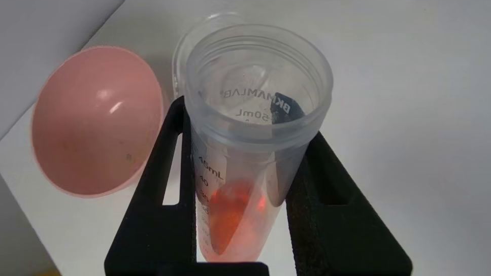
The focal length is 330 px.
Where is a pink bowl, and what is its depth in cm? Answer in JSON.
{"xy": [99, 107], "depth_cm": 38.1}
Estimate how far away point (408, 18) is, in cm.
32.3
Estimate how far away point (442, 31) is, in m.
0.312
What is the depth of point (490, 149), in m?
0.281
